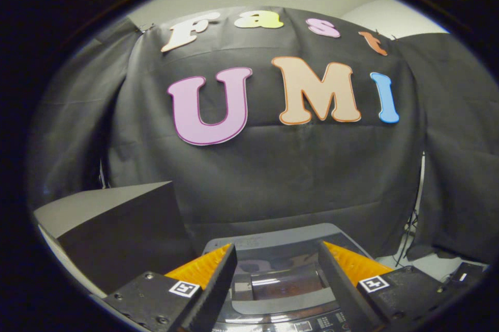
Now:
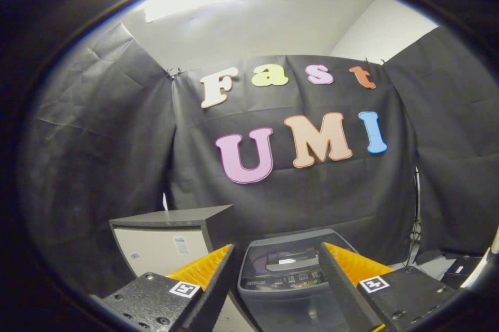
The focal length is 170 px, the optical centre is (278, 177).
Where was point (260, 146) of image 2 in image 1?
[231, 91]
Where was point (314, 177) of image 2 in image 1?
[308, 142]
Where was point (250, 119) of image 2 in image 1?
[222, 58]
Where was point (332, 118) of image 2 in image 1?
[338, 69]
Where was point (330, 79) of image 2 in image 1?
[336, 34]
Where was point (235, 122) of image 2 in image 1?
[200, 63]
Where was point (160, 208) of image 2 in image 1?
[93, 185]
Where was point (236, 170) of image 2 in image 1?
[191, 125]
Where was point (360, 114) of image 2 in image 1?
[371, 74]
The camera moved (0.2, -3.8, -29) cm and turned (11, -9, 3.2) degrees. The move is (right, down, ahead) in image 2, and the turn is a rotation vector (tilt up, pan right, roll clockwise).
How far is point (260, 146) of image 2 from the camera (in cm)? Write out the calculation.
Match in image 1: (231, 91)
Lens distortion: too large to triangulate
Depth by eye: about 83.8 cm
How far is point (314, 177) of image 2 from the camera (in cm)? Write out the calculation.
Match in image 1: (308, 142)
Lens distortion: too large to triangulate
Depth by eye: about 84.5 cm
